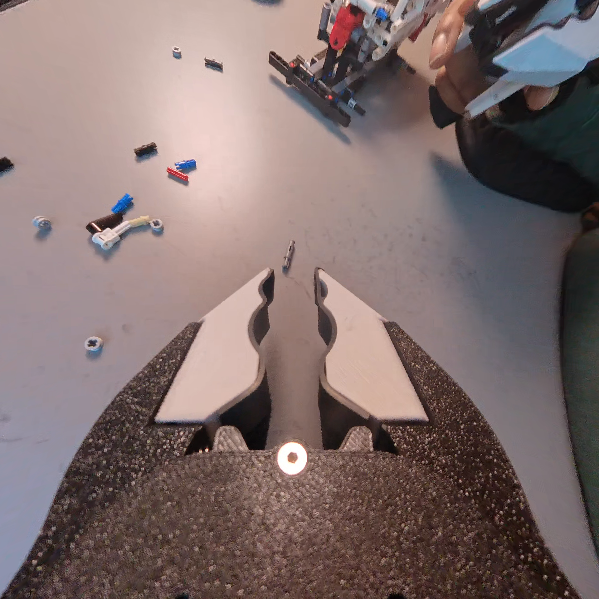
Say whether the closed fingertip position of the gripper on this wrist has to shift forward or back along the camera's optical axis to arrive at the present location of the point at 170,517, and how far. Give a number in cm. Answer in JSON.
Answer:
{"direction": "back", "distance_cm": 10.9}

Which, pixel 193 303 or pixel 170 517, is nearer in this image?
pixel 170 517

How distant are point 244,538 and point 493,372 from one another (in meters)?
0.230

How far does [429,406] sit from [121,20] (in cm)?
37.8

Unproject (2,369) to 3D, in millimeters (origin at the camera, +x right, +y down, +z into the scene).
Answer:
(-151, 35, 128)

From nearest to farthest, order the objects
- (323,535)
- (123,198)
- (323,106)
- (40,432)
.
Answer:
(323,535)
(40,432)
(123,198)
(323,106)

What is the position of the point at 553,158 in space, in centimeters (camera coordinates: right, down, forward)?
(28.7, -16.0, 28.5)

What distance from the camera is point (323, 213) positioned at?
21.4 cm

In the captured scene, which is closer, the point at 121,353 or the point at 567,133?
the point at 121,353

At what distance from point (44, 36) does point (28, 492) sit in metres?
0.320

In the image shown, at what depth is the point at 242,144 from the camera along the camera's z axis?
0.217m

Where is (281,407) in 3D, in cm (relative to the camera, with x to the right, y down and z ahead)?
(-1.1, 6.6, 15.4)

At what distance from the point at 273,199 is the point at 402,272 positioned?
12.4 cm

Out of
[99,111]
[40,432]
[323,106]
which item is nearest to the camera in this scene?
[40,432]

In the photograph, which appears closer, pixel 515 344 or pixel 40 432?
pixel 40 432

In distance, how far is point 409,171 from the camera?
10.25 inches

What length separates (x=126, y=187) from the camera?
0.177 m

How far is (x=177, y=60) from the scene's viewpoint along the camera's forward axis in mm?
229

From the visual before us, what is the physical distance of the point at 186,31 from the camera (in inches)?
9.63

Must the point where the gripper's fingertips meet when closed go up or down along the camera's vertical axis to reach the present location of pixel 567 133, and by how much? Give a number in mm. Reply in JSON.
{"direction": "up", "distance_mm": 148}

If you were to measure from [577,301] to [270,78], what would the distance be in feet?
1.172

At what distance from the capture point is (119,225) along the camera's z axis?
0.531ft

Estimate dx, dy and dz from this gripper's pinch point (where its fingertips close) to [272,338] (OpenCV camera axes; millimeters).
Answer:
(-18, 41, 15)

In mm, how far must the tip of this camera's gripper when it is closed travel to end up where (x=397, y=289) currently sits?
97

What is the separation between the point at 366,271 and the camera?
0.205 metres

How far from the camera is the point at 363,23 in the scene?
215mm

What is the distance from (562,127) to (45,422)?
456 mm
